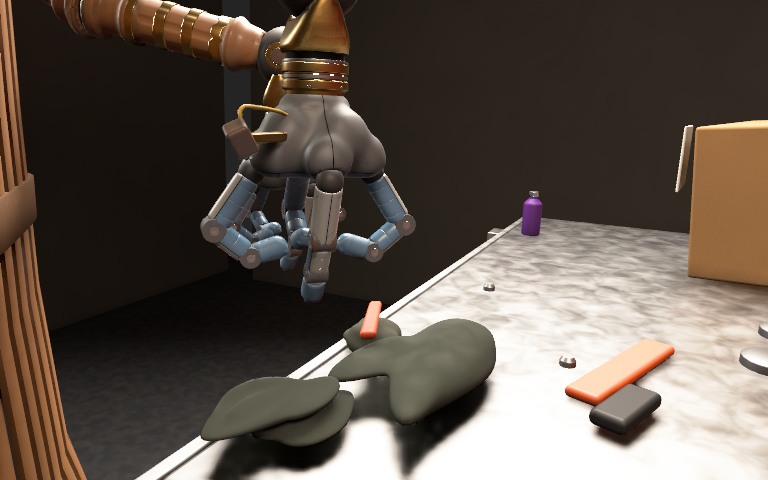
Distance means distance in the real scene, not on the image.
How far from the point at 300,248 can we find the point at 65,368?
8.439 ft

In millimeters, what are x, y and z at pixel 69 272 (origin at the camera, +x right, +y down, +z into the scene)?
(-1677, 173, 3197)

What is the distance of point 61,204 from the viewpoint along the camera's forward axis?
3.10m

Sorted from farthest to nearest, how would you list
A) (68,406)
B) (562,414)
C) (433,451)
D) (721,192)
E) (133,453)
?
(68,406), (133,453), (721,192), (562,414), (433,451)

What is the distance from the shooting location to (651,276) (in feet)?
4.51

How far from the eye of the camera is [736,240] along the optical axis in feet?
4.25

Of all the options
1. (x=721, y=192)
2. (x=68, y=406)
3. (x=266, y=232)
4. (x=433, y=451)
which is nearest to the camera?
(x=433, y=451)

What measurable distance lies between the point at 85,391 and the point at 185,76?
2095 millimetres

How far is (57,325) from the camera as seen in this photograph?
3.17m

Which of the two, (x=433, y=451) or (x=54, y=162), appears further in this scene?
(x=54, y=162)

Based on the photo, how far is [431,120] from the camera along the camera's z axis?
3428 millimetres

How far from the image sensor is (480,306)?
3.673 feet

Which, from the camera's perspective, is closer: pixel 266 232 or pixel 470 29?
pixel 266 232

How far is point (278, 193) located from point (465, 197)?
1.28 metres

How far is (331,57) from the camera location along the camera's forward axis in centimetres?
51.8

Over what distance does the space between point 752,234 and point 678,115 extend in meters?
1.84

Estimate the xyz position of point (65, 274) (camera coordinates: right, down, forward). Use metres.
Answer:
(-1.687, 0.183, 3.176)

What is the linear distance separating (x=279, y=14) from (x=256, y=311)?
1833 mm

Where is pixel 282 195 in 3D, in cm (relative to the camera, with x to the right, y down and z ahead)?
(-67.0, -29.4, 395.5)

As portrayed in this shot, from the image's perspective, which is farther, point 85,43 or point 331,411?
point 85,43

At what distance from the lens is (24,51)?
2.83 metres

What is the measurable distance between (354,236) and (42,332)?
0.47m

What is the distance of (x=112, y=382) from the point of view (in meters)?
2.60
